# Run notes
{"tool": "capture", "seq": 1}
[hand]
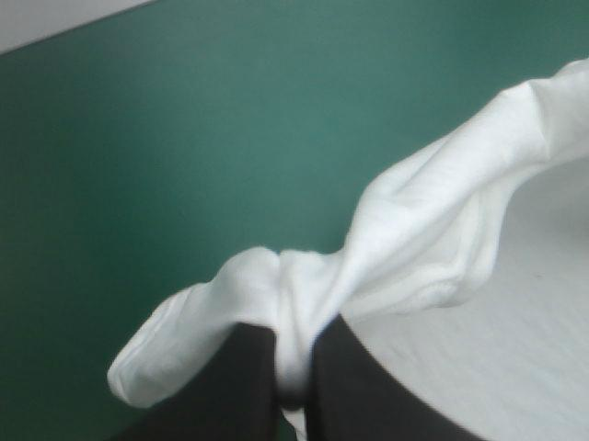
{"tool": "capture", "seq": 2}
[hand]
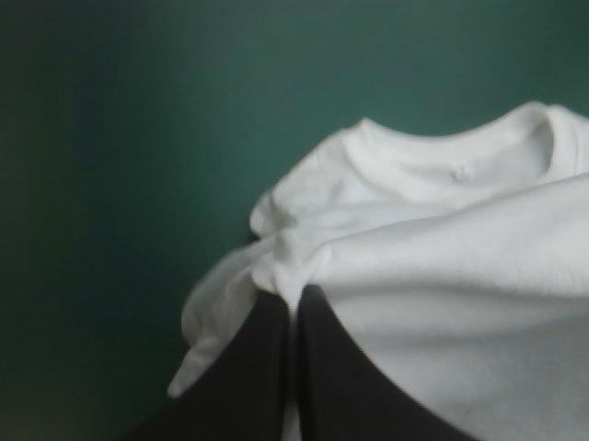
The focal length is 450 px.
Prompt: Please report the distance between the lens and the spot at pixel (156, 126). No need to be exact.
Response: 38 centimetres.

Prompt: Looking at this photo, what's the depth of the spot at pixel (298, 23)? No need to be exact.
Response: 42 centimetres.

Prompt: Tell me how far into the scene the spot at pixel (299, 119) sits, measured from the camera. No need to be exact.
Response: 40 centimetres.

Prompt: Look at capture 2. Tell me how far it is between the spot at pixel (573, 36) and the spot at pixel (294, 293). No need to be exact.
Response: 47 centimetres.

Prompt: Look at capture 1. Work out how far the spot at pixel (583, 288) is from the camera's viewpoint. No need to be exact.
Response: 29 centimetres.

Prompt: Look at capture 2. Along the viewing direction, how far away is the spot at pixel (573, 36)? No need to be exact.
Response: 45 centimetres.

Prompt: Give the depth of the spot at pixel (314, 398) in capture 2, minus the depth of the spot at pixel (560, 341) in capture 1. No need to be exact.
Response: -21 centimetres.

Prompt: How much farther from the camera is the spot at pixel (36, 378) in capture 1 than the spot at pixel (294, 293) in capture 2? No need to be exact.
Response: 17 centimetres.

